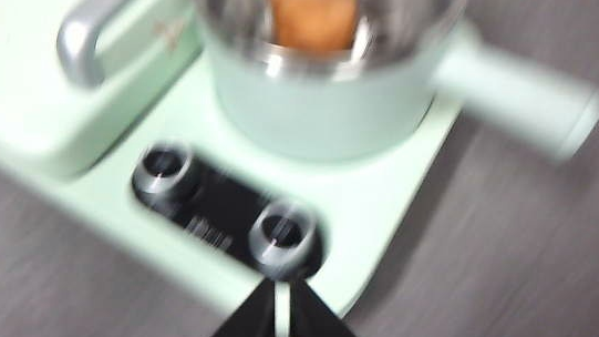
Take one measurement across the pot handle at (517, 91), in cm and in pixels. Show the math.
True span ≈ 7.9 cm
Edges: (448, 53), (589, 131)
Span in pixels = √((589 - 448)² + (131 - 53)²) = 161 px
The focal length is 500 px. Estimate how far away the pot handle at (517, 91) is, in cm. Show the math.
Depth = focal length × true span / span in pixels = 500 × 7.9 / 161 = 24.5 cm
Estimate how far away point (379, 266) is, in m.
0.34
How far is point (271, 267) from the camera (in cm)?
27.9
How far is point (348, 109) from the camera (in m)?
0.27
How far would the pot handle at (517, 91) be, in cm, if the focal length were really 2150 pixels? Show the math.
Depth = focal length × true span / span in pixels = 2150 × 7.9 / 161 = 105.5 cm
